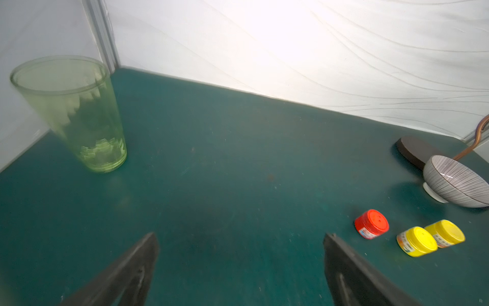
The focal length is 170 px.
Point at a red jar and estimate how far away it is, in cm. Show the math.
Pixel: (371, 224)
Opposite edges: (359, 233), (383, 216)
Size in the image = √((383 − 359)² + (233 − 216)²) = 29 px
Physical size ≈ 4.4 cm
Depth = focal length × physical size ÷ size in the image = 170 × 4.4 ÷ 29 = 25.8 cm
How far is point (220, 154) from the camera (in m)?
0.333
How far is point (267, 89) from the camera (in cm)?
52.6
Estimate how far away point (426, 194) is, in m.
0.369
